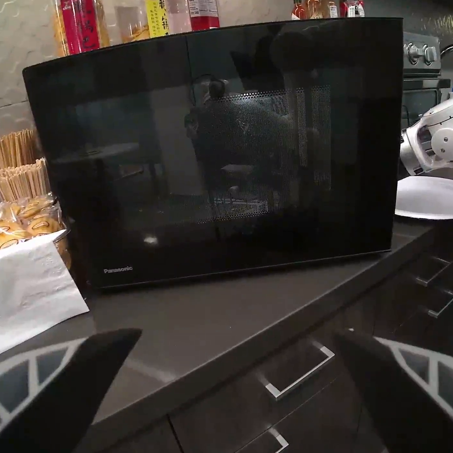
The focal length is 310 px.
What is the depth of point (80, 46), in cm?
48.2
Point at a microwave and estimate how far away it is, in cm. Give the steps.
Location: (237, 149)
Endpoints: (48, 172), (400, 129)
Span in the image = √((400 - 48)² + (172 - 129)²) = 355 px
Physical span ≈ 42.6 cm
Depth = focal length · physical span / span in the image = 310 · 42.6 / 355 = 37.2 cm
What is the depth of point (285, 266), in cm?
45.7
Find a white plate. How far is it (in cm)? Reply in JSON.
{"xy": [424, 198], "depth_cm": 62.3}
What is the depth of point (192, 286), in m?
0.439
